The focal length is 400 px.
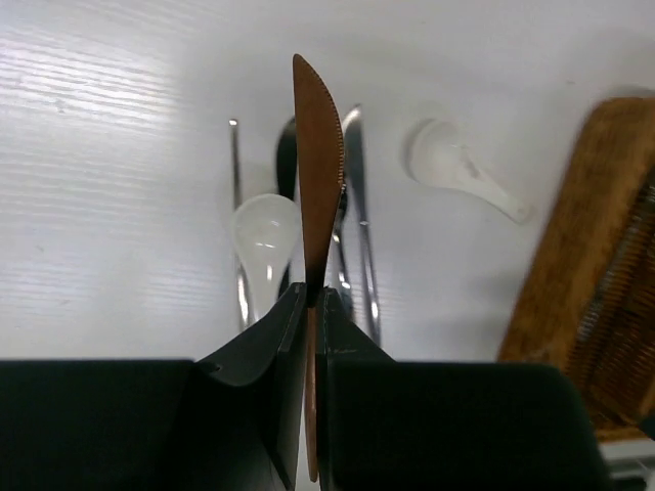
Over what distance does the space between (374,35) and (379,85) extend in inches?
1.13

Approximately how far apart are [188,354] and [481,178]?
0.241 m

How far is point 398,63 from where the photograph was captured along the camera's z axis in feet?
0.824

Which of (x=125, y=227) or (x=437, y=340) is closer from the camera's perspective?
(x=125, y=227)

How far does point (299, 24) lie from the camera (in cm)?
22.7

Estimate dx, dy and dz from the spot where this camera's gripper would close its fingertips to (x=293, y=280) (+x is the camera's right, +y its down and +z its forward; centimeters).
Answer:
(-1.8, 0.5, 12.9)

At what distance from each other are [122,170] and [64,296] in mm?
85

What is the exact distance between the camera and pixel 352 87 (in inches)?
9.75

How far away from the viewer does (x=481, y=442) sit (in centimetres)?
3.0

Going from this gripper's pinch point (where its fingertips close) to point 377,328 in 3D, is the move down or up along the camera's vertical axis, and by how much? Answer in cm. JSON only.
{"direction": "down", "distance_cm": 4.5}

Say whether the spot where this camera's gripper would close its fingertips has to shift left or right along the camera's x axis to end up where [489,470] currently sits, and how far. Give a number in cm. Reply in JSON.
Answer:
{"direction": "right", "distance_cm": 1.8}

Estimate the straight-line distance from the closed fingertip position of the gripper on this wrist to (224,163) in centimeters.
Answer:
12.7

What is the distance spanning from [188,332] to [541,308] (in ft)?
0.888

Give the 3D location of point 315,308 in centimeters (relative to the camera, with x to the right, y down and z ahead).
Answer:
(-0.4, 1.8, 12.2)

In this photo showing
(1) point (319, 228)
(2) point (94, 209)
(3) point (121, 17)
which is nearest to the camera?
(1) point (319, 228)

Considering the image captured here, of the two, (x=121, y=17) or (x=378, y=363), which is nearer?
(x=378, y=363)

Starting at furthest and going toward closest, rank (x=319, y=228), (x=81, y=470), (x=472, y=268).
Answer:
1. (x=472, y=268)
2. (x=319, y=228)
3. (x=81, y=470)

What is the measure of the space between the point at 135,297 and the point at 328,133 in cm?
19.0

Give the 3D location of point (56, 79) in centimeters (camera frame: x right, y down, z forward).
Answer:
(-13.9, -8.7, 20.4)

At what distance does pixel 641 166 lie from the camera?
25.6 centimetres

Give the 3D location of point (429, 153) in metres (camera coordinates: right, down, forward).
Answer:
(0.066, -0.062, 0.259)

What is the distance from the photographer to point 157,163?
23.0cm

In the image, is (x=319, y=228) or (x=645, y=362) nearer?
(x=319, y=228)

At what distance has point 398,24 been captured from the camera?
243 mm

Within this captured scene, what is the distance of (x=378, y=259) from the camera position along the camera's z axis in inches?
11.55

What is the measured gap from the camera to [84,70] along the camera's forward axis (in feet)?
0.674

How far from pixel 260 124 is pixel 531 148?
0.203 meters
